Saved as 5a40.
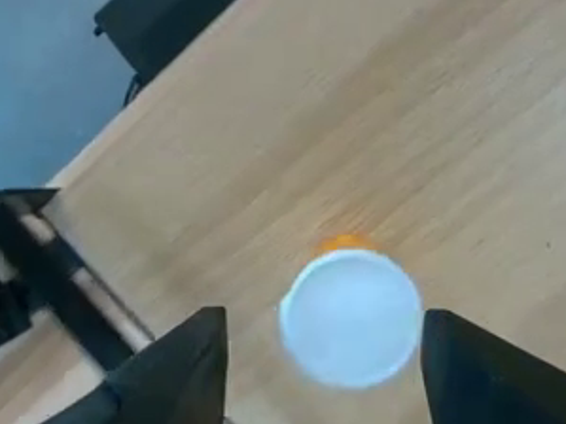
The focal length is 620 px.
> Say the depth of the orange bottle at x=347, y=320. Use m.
0.116 meters
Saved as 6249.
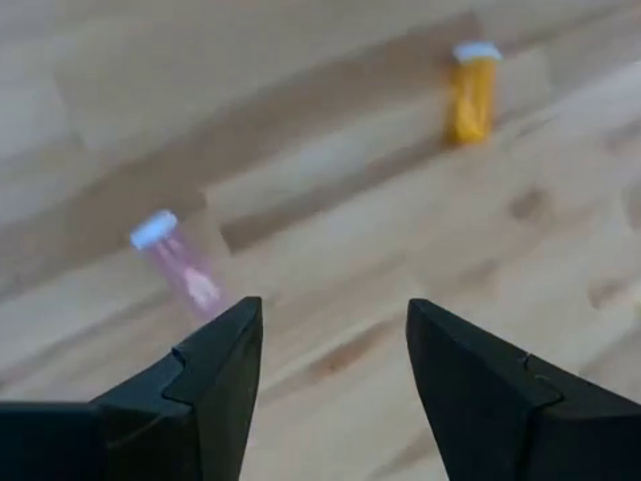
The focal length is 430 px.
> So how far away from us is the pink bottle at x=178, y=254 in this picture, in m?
0.254 meters
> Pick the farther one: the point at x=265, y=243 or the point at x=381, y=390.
the point at x=381, y=390
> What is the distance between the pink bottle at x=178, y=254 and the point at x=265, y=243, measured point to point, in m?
0.053 meters
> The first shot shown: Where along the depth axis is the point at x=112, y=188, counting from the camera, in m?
0.183 meters
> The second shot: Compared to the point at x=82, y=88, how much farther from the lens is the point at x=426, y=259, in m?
0.090 meters
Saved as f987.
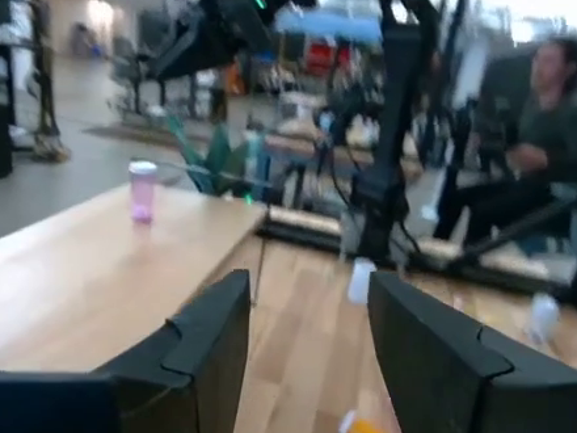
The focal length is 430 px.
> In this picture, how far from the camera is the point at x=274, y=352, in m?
0.514 meters
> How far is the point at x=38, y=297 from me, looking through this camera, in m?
0.303 meters
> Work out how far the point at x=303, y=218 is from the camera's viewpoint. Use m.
0.926 meters
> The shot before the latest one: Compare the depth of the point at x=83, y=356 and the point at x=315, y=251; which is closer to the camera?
the point at x=83, y=356
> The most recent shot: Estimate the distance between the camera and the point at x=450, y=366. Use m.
0.068 meters
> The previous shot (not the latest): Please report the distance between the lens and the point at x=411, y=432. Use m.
0.328 meters
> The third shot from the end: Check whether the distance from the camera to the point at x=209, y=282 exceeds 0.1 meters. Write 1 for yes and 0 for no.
1
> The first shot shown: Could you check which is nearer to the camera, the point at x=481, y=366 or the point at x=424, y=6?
the point at x=481, y=366
